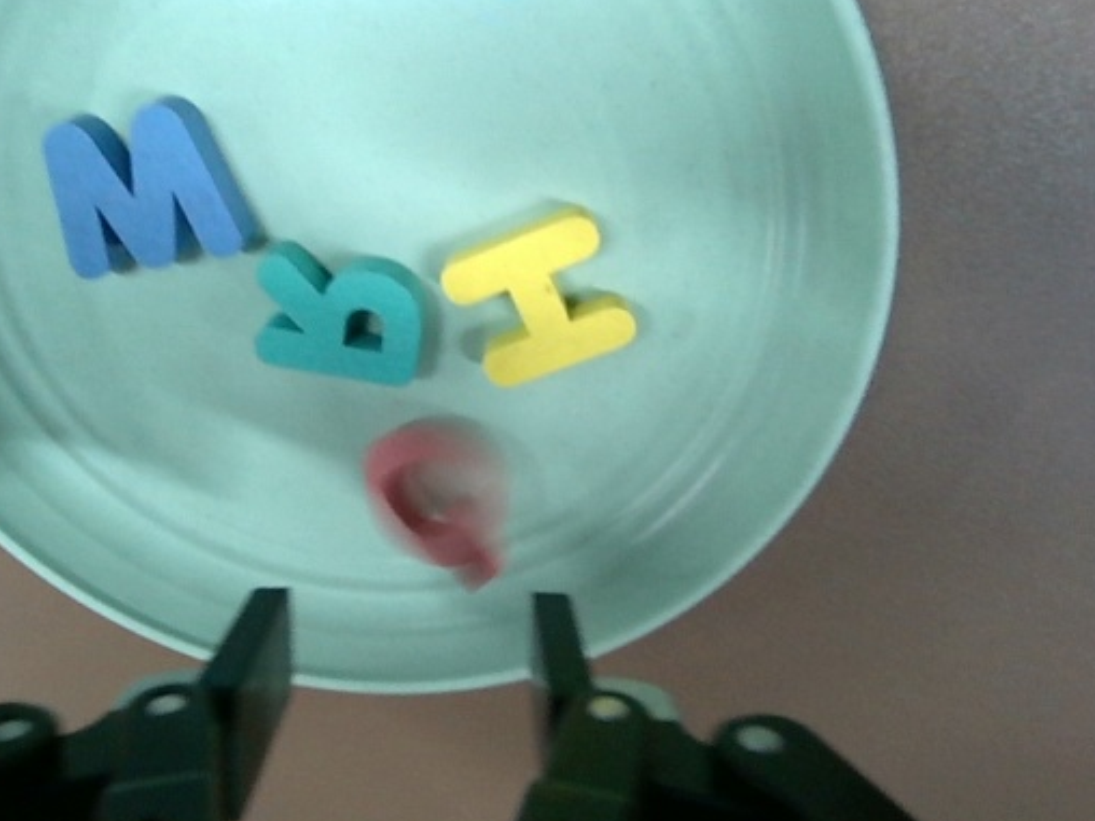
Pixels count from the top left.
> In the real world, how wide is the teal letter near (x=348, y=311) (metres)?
0.031 metres
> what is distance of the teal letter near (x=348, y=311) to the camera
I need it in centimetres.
17.0 centimetres
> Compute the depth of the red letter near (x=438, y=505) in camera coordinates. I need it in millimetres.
199 millimetres
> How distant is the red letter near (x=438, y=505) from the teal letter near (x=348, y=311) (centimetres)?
5.6 centimetres
